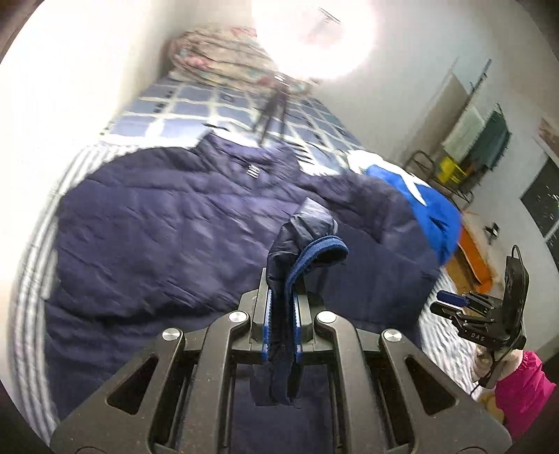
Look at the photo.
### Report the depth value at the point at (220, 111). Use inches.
Roughly 26.4 inches.

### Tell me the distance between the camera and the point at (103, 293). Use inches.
It's 6.4 inches away.

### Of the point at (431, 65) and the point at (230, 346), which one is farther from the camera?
The point at (431, 65) is deeper.

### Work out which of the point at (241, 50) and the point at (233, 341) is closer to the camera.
The point at (233, 341) is closer to the camera.

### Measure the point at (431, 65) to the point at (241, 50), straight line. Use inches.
The distance is about 69.3 inches.

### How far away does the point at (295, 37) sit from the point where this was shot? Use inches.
14.9 inches, roughly.

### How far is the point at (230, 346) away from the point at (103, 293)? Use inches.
Looks like 8.0 inches.

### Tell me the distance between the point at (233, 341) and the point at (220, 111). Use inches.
Close to 30.1 inches.

